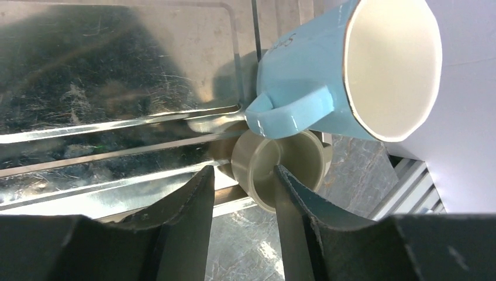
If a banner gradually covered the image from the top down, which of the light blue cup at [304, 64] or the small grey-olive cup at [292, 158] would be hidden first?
the light blue cup
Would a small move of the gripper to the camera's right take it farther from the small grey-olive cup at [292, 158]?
no
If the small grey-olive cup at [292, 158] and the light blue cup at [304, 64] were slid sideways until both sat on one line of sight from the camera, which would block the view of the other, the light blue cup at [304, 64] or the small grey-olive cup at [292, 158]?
the light blue cup
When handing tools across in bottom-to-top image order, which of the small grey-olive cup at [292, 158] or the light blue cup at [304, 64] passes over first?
the small grey-olive cup
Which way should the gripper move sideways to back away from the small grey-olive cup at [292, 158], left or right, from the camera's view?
left
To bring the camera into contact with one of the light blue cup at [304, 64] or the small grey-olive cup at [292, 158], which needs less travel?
the light blue cup
